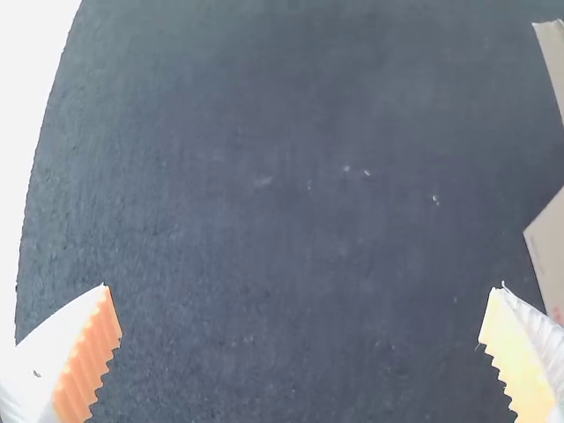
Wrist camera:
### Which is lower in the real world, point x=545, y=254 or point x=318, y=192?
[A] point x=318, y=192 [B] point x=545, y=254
[A]

